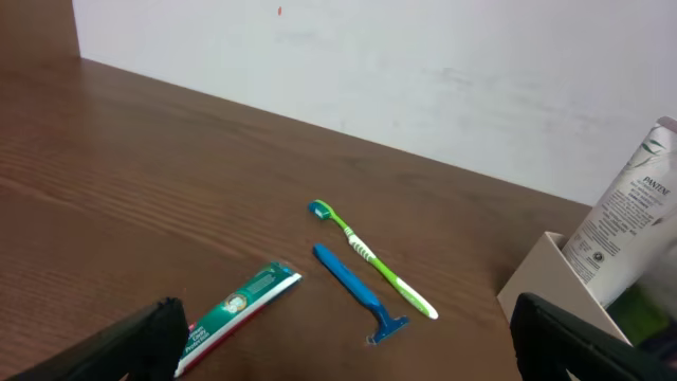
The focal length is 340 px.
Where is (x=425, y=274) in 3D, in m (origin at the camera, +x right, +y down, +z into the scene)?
(0.089, 0.088, 0.363)

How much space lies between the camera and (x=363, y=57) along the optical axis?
546 mm

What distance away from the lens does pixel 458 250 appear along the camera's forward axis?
16.26 inches

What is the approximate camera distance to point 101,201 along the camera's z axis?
33.5 centimetres

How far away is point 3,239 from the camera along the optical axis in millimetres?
275

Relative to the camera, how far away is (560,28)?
1.584 ft

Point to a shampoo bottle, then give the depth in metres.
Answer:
(624, 221), 0.254 metres

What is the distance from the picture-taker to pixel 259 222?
0.367 meters

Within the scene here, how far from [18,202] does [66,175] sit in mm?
53

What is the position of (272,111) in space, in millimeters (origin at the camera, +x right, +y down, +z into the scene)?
(-124, -143, 617)

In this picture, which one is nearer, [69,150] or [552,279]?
[552,279]

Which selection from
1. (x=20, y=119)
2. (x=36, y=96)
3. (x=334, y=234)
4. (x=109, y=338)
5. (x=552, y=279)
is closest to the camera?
(x=109, y=338)

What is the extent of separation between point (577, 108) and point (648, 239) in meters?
0.370

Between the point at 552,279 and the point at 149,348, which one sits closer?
the point at 149,348

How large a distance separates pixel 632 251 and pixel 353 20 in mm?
452

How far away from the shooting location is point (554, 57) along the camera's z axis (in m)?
0.503

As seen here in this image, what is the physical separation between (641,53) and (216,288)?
63.1 centimetres

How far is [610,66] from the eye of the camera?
0.497 metres
